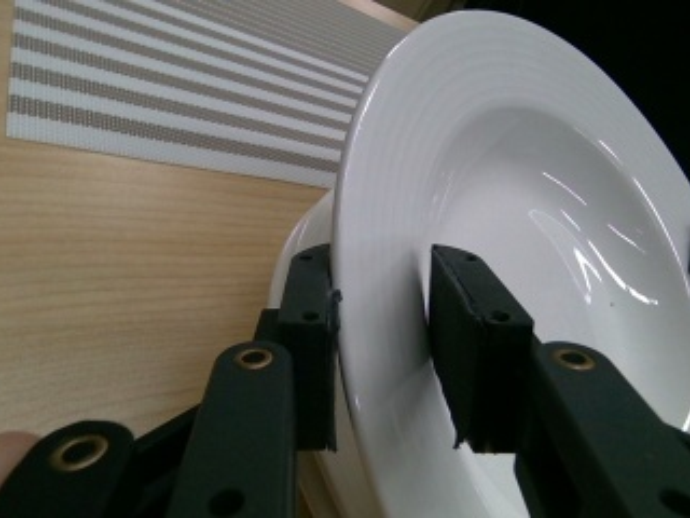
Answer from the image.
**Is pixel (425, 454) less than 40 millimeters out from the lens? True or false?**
False.

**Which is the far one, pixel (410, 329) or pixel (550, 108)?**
pixel (550, 108)

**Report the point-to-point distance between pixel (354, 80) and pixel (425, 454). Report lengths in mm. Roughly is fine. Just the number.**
338

